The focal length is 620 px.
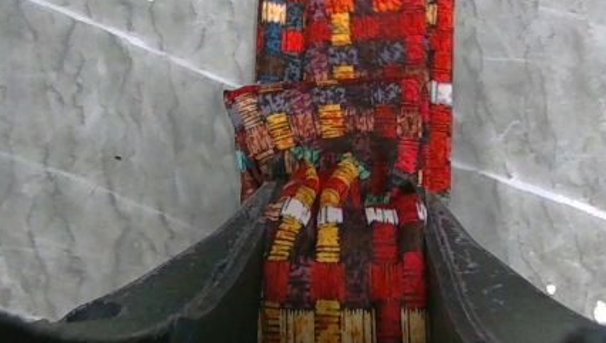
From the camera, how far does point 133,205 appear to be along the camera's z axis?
164 millimetres

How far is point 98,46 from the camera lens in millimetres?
174

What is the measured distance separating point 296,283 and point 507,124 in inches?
3.14

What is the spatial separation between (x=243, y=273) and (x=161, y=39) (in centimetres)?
9.7

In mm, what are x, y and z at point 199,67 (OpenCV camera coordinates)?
(-28, -29, 171)

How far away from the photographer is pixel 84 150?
168 mm

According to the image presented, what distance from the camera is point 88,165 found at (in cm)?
16.7

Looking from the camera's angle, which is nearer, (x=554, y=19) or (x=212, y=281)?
(x=212, y=281)

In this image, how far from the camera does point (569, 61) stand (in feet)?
0.544

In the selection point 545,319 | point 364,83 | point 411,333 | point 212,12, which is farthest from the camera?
point 212,12

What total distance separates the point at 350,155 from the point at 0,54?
100 mm

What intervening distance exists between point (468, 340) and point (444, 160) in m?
0.096

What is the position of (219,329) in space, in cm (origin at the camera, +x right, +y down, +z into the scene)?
(-1.1, 2.1, 8.4)

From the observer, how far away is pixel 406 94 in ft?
0.493

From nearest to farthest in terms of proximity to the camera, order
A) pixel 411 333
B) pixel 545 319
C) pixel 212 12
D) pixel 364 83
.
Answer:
pixel 545 319
pixel 411 333
pixel 364 83
pixel 212 12

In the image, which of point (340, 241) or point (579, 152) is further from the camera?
point (579, 152)

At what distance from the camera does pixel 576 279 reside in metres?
0.153

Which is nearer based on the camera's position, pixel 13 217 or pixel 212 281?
pixel 212 281

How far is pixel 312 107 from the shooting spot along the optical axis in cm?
15.3

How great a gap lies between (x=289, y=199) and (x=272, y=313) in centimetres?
2.4

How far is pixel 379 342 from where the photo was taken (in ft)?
0.377

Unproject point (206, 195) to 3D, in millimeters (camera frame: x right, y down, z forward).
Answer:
(-24, 6, 164)

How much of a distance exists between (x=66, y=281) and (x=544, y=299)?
4.76 inches
